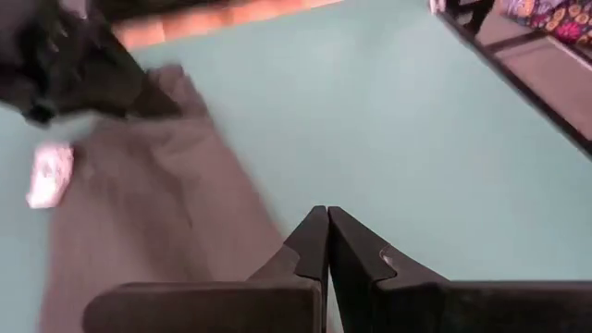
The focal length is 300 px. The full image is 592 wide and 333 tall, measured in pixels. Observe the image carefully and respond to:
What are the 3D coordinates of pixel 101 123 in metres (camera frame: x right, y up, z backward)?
(-0.172, 0.040, -0.259)

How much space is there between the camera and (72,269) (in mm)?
198

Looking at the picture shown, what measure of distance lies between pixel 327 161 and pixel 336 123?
0.134 feet

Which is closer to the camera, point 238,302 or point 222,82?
point 238,302

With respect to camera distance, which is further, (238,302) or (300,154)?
(300,154)

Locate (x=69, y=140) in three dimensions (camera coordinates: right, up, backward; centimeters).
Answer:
(-19.5, 2.5, -25.2)

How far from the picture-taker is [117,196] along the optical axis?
0.224m

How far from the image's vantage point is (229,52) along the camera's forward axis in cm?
31.3

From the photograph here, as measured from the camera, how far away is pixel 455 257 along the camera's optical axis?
0.202 metres

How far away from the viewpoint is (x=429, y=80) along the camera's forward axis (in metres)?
0.290

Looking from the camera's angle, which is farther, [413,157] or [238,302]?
[413,157]

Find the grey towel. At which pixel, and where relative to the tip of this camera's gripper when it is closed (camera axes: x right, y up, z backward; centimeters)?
[157,194], offset (-11.6, 0.0, -11.5)

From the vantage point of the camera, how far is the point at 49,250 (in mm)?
205

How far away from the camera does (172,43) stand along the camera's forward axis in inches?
12.60

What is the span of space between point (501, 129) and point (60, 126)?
0.386m

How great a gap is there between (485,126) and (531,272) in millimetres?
125

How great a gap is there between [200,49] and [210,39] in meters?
0.019

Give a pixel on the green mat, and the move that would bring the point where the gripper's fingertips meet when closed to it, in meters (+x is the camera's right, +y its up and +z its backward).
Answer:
(388,120), offset (0.070, 0.062, -0.155)

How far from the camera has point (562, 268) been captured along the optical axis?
19.7 centimetres
